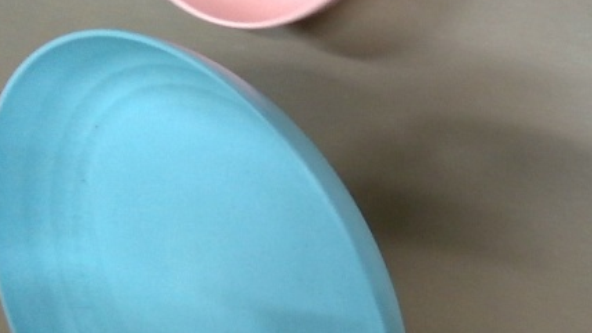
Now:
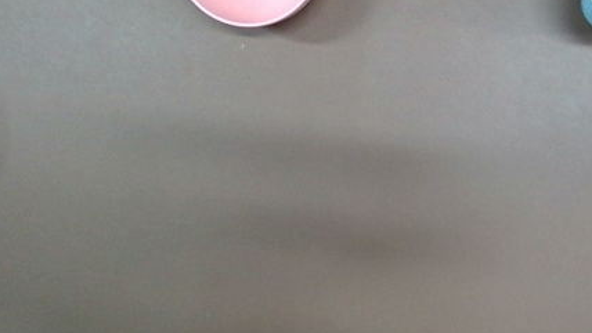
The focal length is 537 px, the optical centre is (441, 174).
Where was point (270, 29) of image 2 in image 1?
[285, 29]
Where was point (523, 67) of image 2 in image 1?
out of view
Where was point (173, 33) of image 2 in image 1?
[135, 14]
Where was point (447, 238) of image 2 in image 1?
out of view
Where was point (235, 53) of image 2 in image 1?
[227, 58]
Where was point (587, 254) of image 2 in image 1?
out of view
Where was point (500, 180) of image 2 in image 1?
out of view
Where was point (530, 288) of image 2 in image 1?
out of view
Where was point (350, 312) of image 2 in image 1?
out of view
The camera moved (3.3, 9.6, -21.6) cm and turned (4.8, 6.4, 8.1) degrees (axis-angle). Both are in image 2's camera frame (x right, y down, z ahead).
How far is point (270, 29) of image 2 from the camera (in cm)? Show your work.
Match in image 1: (285, 29)
Lens distortion: small
Corrected for the turn = (285, 29) rotated by (-4.8, -6.4, -8.1) degrees = (205, 99)
Shift in y = 99 - 29 = 70 px
Pixels from centre = 99 - 174 = -75 px
Depth = (focal length * move down - pixels from centre * move ahead) / shift = (537 * 9.6 - (-75) * (-21.6)) / 70 = (5155.2 - 1620) / 70 = 3535.2 / 70 = 50.5 cm
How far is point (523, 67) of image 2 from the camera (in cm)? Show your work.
Match in image 1: out of view, so can't triangulate
Estimated depth ~ 50.0 cm
